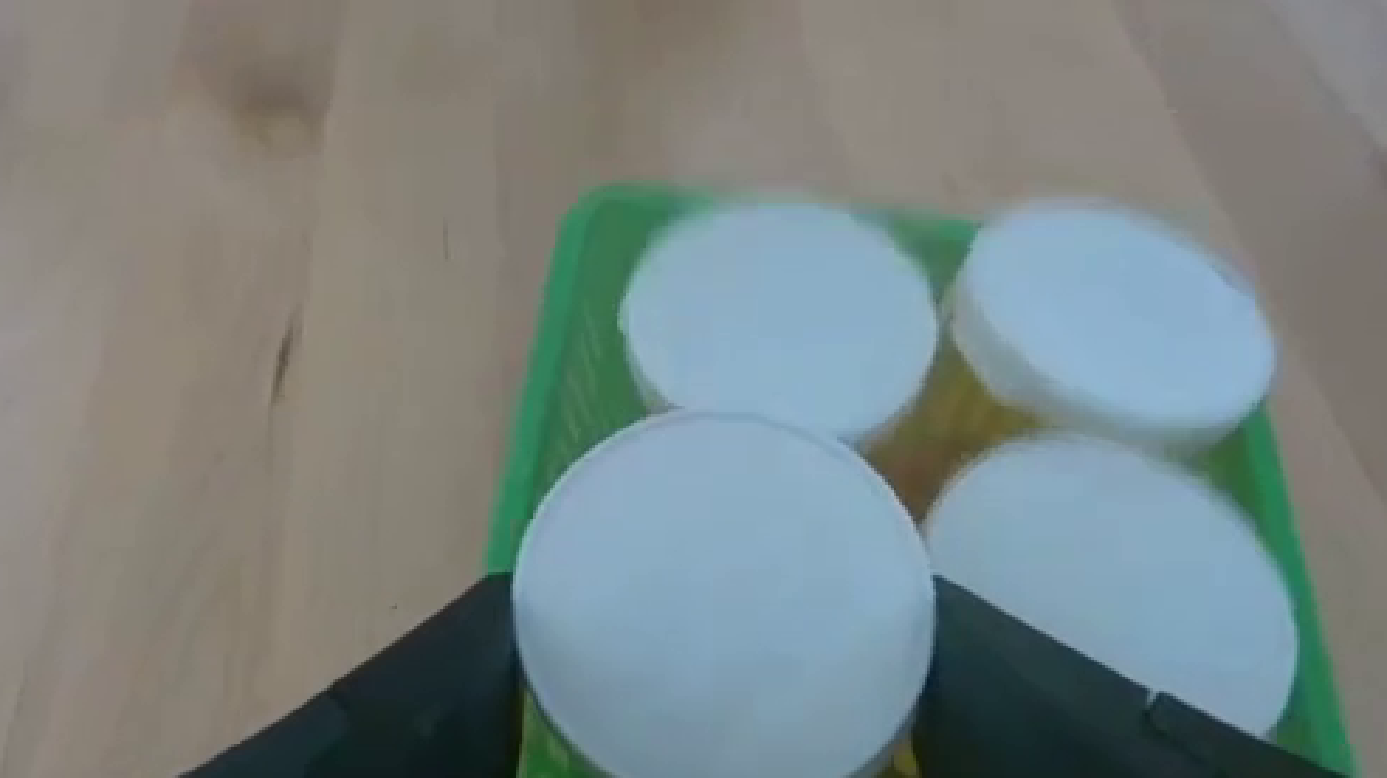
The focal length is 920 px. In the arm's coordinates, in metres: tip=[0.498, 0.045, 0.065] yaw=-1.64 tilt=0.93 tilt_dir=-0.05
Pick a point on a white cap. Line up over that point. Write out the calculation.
White cap: at (568, 641)
Spot straight below the gripper: (708, 637)
Offset right in the picture ~ -0.016 m
Offset up in the picture ~ -0.005 m
Picture right, in the arm's axes = (cos(yaw), sin(yaw)) = (cos(-1.64), sin(-1.64)) = (-0.069, -0.998)
Picture up, in the arm's axes = (-sin(yaw), cos(yaw)) = (0.998, -0.069)
Move = offset right * picture right + offset up * picture up = -0.016 * (-0.069, -0.998) + (-0.005) * (0.998, -0.069) = (-0.004, 0.016) m
Goal = tip + move = (0.498, 0.045) + (-0.004, 0.016) = (0.494, 0.061) m
Distance to move = sqrt((-0.004)**2 + 0.016**2) = 0.016 m
Lined up already (within 0.02 m)? 0.016 < 0.02, so yes
